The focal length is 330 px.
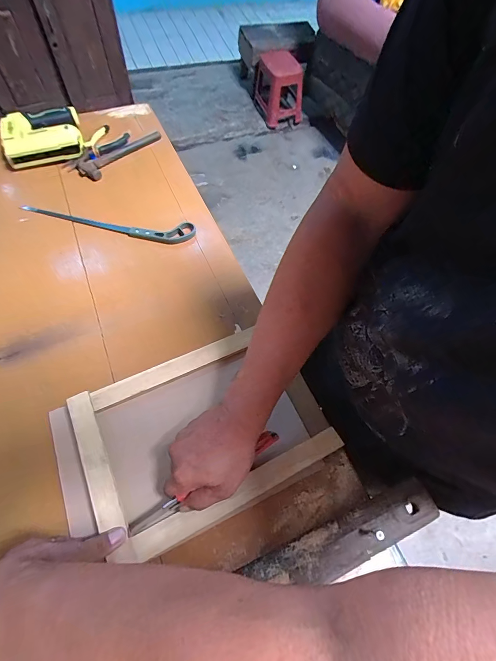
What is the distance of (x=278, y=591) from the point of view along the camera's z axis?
0.156m

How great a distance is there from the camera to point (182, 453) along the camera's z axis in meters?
0.351

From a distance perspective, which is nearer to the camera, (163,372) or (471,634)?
(471,634)

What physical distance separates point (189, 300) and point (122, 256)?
13.5 centimetres

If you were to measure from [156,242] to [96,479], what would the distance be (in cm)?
39.0

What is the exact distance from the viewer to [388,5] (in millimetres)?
1638

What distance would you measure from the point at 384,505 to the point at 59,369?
45.8cm

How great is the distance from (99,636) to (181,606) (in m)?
0.044

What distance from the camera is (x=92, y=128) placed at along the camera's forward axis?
72.4 cm

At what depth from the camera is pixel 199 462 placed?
34.1 centimetres

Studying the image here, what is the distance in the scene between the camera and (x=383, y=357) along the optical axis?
0.901ft

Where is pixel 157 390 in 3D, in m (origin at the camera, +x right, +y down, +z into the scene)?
(-0.123, 0.081, 0.453)

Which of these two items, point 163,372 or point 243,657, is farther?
point 163,372

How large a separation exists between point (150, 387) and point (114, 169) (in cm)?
49.1

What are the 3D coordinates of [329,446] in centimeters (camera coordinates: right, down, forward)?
(10.3, 14.7, 42.8)

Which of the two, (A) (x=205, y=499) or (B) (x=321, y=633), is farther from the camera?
(A) (x=205, y=499)

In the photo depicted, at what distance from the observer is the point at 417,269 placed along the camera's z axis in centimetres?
27.0

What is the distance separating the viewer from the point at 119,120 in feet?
2.524

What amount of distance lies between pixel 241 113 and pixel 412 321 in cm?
242.8

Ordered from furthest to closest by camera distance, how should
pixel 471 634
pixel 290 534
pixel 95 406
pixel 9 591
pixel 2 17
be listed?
pixel 2 17, pixel 95 406, pixel 290 534, pixel 9 591, pixel 471 634

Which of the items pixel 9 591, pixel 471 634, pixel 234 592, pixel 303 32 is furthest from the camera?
pixel 303 32

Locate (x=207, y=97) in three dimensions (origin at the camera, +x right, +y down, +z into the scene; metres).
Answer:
(-0.274, -1.566, 2.204)

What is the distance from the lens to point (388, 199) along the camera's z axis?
0.281 metres
